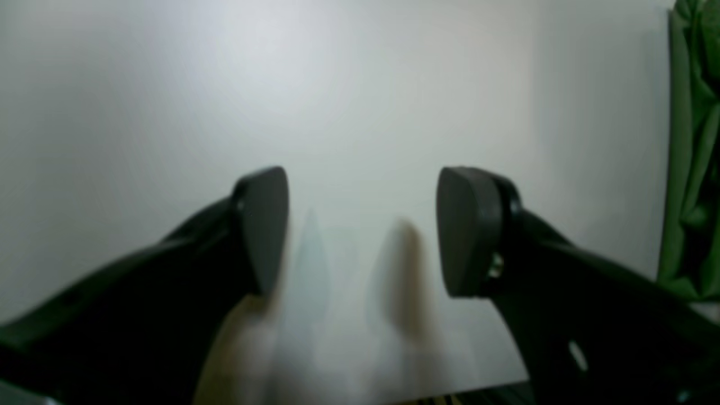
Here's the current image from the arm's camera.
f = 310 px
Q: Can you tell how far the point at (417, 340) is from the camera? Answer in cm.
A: 16.3 centimetres
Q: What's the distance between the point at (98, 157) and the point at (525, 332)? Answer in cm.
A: 16.1 centimetres
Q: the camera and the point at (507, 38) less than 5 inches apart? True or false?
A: false
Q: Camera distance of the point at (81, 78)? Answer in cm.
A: 11.8 centimetres
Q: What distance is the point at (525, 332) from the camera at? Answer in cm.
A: 7.9 centimetres
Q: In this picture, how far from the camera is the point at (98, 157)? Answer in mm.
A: 119 millimetres
